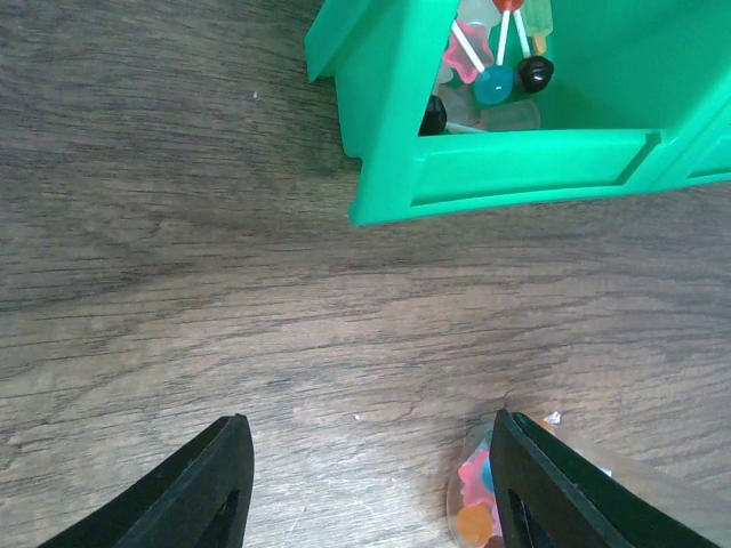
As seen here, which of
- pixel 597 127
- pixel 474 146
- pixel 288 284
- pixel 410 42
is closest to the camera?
pixel 410 42

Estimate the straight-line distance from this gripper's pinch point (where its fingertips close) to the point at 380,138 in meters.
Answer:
0.069

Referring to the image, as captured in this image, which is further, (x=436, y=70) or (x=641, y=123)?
(x=641, y=123)

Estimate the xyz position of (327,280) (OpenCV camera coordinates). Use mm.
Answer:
(-15, 1, 158)

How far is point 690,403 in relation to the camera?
0.238 m

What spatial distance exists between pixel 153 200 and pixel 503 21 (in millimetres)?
145

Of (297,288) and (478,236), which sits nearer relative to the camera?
(297,288)

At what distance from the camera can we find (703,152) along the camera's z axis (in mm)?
162

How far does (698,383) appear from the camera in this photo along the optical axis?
0.240m

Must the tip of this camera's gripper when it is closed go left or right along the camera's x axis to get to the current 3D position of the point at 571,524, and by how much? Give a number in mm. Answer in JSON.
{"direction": "right", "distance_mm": 27}

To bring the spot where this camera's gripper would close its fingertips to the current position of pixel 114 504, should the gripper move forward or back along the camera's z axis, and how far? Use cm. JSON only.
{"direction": "back", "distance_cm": 3.7}

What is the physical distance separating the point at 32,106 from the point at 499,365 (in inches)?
7.20

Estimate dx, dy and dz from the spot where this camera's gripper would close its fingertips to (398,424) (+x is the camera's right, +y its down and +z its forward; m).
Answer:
(0.010, 0.021, 0.075)

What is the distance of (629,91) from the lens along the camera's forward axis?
162 mm

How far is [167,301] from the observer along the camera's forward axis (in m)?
0.138

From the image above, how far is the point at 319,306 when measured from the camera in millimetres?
157

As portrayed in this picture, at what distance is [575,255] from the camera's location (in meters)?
0.203

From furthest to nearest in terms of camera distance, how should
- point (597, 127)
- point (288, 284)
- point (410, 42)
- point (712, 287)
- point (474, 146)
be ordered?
point (712, 287) → point (597, 127) → point (288, 284) → point (474, 146) → point (410, 42)

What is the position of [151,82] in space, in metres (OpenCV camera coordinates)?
(-0.066, -0.059, 0.134)

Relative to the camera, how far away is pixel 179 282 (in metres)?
0.139

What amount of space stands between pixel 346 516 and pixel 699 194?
238 mm

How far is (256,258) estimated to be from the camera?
0.486 ft

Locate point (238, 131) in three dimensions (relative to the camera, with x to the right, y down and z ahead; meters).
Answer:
(-0.043, -0.047, 0.145)

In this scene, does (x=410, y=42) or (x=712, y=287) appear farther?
(x=712, y=287)

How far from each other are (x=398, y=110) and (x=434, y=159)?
0.87 inches

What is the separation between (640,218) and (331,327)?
165 millimetres
